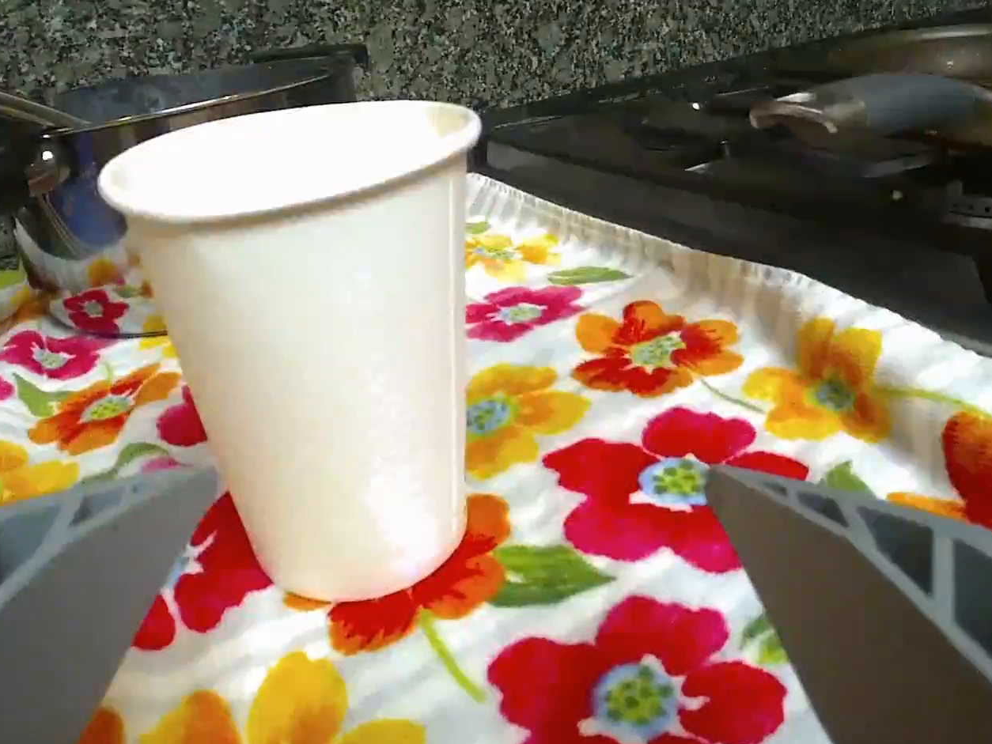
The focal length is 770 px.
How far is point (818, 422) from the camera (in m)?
0.223
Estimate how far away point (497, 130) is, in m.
0.612
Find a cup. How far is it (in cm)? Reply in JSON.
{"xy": [294, 236], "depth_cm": 13.6}
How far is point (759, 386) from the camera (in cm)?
24.7
